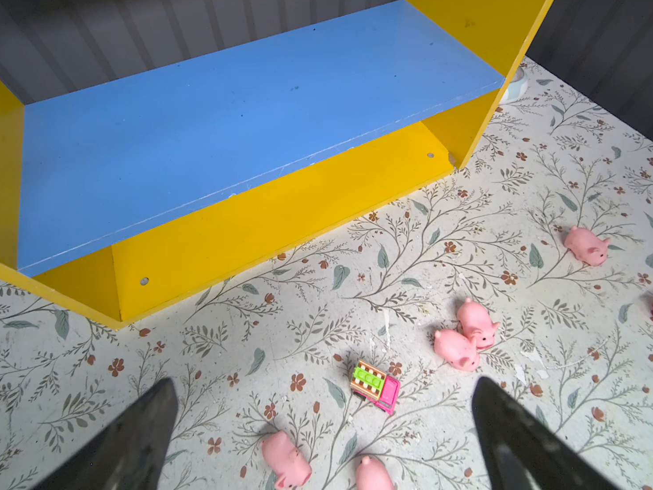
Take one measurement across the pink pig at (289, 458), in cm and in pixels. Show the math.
Actual span ≈ 2.9 cm
Endpoints: (269, 466), (301, 454)
Apparent span = √((301 − 269)² + (466 − 454)²) = 34 px
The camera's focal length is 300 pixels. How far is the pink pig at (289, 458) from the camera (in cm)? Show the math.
Depth = focal length × actual span ÷ apparent span = 300 × 2.9 ÷ 34 = 25.6 cm
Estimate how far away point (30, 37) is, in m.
0.380
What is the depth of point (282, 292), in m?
0.362
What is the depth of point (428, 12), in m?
0.401
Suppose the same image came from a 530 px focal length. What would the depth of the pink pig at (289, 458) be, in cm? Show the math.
Depth = focal length × actual span ÷ apparent span = 530 × 2.9 ÷ 34 = 45.2 cm
